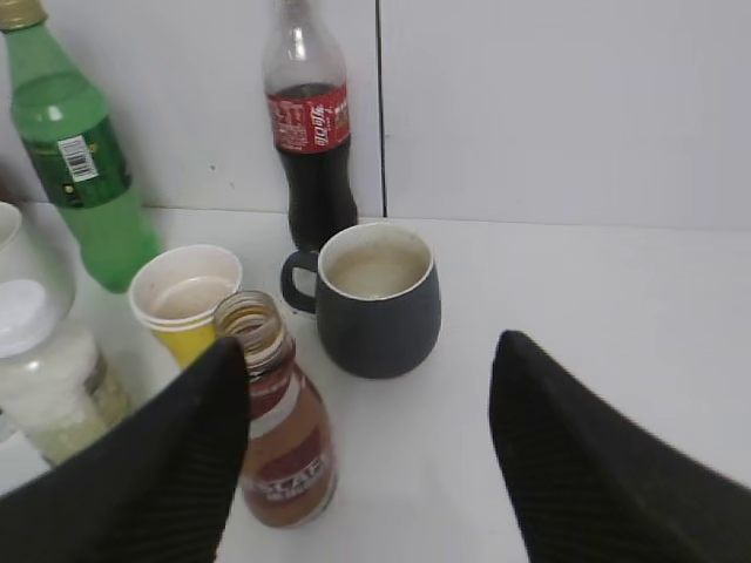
<question>Does the width of the cup @ <377, 302> exceed 21 centimeters? True or false?</question>
<answer>False</answer>
<question>depth from camera for the cup @ <377, 302>
I need it in centimetres. Number only.</question>
<answer>34.9</answer>
